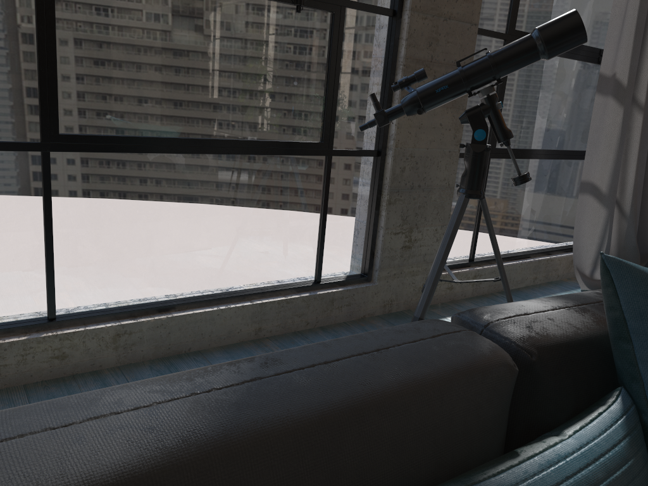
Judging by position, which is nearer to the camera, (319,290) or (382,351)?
(382,351)

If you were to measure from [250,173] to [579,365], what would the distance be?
5.24ft

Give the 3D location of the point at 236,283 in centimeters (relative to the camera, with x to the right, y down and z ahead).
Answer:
(-38, 17, 241)

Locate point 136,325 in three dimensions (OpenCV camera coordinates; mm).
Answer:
(-709, 312, 2121)

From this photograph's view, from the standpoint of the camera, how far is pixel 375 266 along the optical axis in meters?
2.79

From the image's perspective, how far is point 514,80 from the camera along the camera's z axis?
309 centimetres

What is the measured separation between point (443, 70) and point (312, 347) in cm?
215

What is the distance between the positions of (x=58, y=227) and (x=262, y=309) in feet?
2.92

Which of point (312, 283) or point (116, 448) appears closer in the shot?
point (116, 448)

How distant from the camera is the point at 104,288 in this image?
209 cm

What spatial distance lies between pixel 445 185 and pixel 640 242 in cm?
169

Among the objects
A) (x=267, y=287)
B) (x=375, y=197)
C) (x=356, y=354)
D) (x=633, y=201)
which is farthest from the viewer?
(x=633, y=201)

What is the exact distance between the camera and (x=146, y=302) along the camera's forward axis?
2.20 metres

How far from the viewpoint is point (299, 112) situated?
7.77ft

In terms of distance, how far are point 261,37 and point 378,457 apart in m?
1.85

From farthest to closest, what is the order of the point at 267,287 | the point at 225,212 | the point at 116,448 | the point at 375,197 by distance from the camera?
the point at 375,197
the point at 267,287
the point at 225,212
the point at 116,448

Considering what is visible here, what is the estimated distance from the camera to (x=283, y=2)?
2189mm

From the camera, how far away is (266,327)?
2.47 meters

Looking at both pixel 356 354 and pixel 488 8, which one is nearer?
pixel 356 354

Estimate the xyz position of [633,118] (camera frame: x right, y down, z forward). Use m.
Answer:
(1.85, -0.75, 3.36)

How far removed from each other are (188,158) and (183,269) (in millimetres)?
443

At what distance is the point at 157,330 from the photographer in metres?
2.17

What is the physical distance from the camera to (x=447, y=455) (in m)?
0.79
